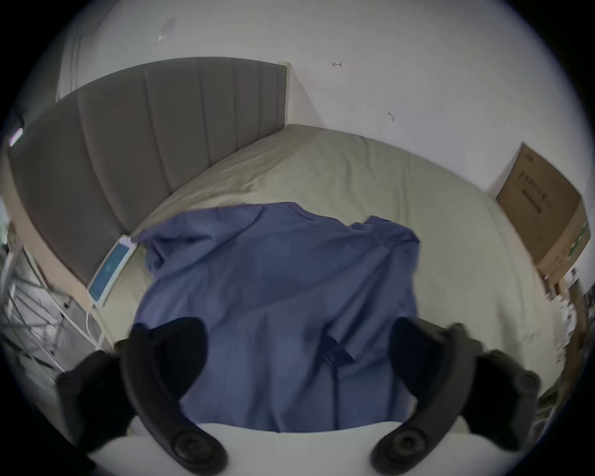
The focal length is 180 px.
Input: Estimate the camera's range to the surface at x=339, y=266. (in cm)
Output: ~22.6 cm
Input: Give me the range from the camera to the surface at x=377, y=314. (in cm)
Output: ~17.8 cm
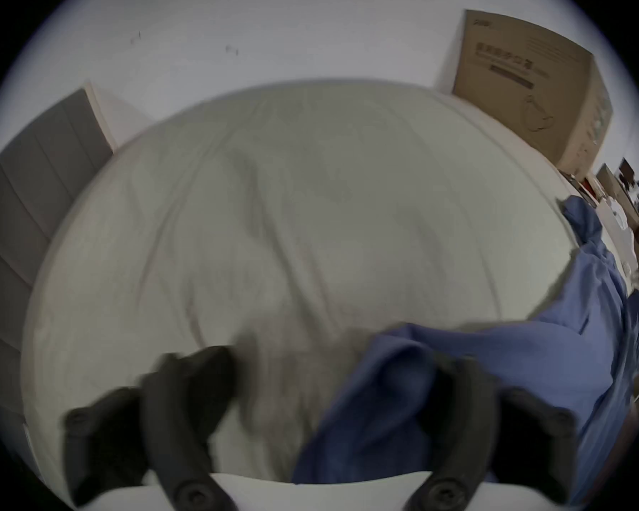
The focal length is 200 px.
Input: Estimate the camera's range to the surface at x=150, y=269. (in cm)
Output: ~12.3 cm
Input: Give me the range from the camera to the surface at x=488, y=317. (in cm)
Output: ~9.3 cm
